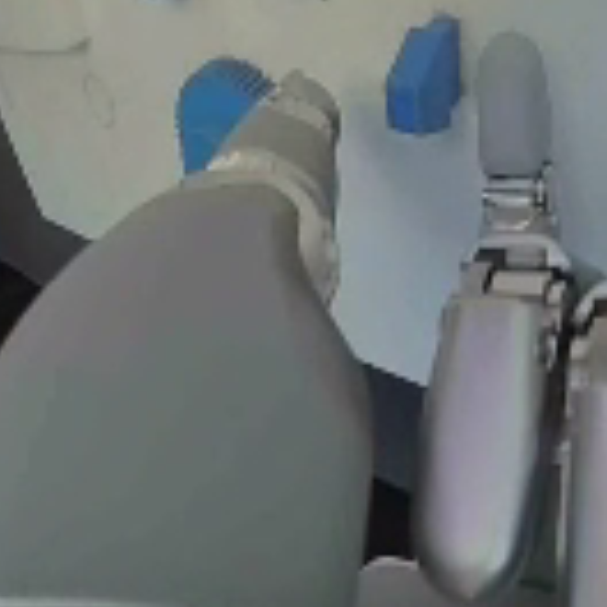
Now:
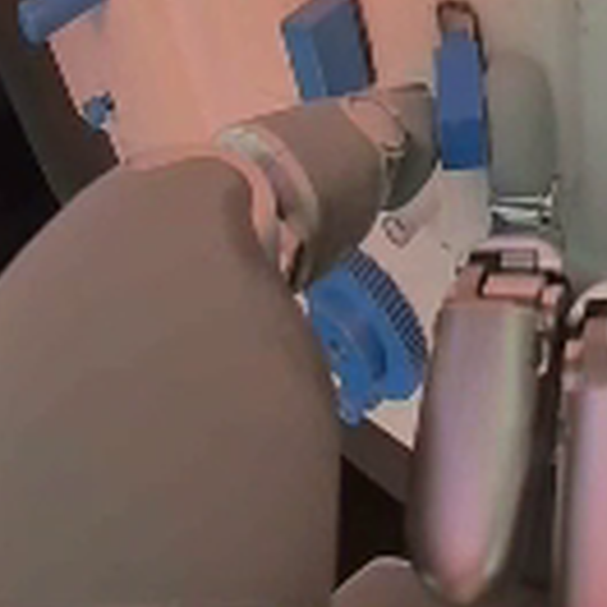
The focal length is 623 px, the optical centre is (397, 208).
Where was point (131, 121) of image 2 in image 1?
[2, 19]
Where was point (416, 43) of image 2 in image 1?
out of view
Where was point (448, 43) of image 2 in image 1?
out of view
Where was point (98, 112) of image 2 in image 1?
out of view
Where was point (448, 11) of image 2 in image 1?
out of view
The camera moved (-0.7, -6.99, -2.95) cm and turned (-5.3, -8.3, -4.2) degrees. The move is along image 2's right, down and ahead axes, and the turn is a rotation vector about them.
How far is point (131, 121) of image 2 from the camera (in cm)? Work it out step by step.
Match in image 1: (2, 19)
Lens distortion: too large to triangulate
Depth ≈ 29.0 cm
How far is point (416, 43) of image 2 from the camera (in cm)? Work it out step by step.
Match in image 1: out of view, so can't triangulate
Depth ≈ 14.4 cm
